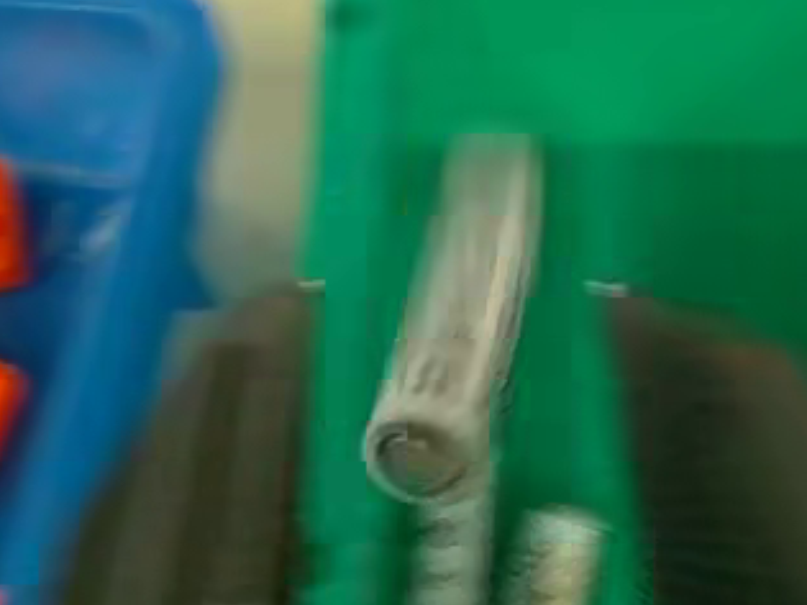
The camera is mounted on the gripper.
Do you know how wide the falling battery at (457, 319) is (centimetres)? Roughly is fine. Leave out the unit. 2
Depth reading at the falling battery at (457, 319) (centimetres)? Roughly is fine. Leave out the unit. 18
